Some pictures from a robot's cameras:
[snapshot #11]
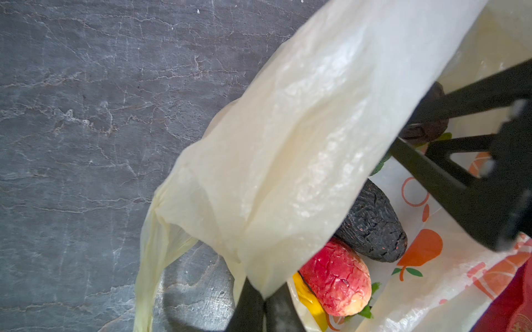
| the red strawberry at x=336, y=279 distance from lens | 13.1 centimeters |
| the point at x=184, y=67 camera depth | 17.9 centimeters |
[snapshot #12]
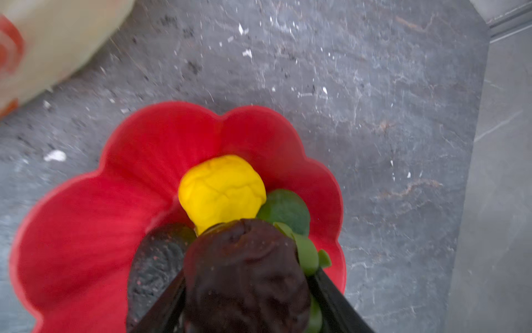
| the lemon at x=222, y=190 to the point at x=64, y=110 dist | 14.6 centimeters |
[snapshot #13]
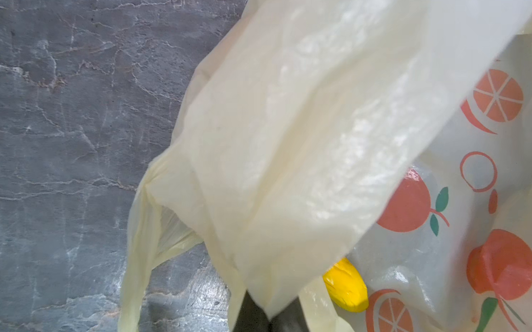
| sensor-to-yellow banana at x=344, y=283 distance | 15.7 centimeters |
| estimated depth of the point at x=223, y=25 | 15.8 centimeters |
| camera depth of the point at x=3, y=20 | 13.3 centimeters |
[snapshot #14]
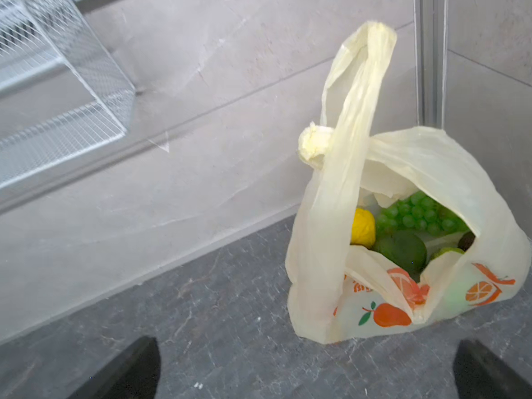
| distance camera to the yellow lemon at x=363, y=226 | 45.2 centimeters |
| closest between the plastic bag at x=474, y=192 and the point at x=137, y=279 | The plastic bag at x=474, y=192 |
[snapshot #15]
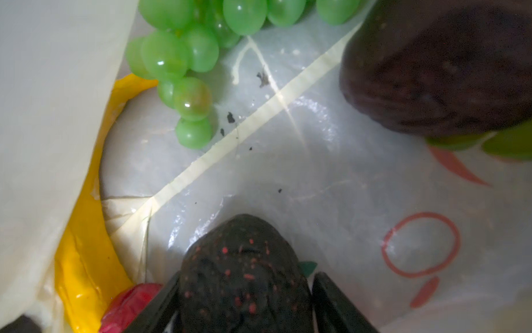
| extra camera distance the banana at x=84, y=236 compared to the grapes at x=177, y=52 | 2.6 centimeters |
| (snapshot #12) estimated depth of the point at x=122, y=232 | 15.9 centimeters |
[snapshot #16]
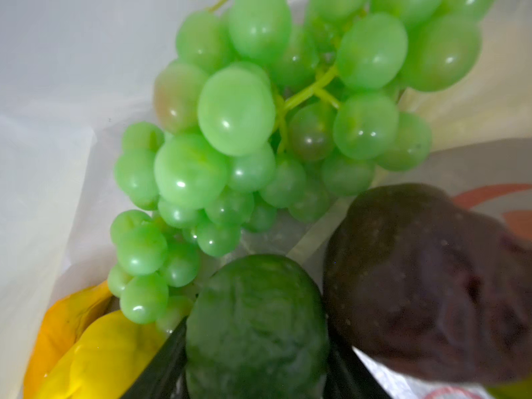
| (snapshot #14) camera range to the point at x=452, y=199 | 16.9 centimeters |
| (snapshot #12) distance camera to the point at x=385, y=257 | 29.4 centimeters |
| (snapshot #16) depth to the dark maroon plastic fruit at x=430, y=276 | 5.3 centimeters |
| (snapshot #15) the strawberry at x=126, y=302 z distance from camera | 9.2 centimeters |
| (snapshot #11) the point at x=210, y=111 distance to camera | 17.8 centimeters |
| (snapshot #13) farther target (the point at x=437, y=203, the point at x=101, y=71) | The point at x=437, y=203 |
